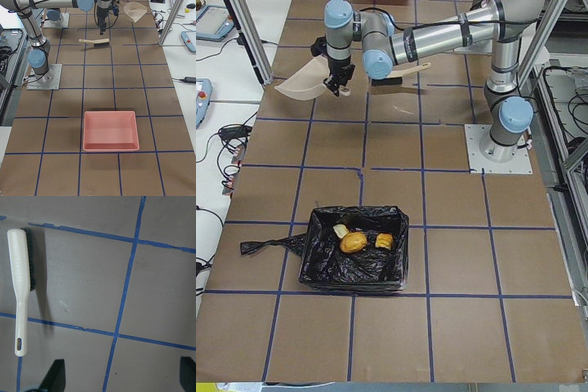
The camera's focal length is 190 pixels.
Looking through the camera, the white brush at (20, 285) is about 42.2 cm away.
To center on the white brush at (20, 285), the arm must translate left.
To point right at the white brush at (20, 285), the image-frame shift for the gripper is up.
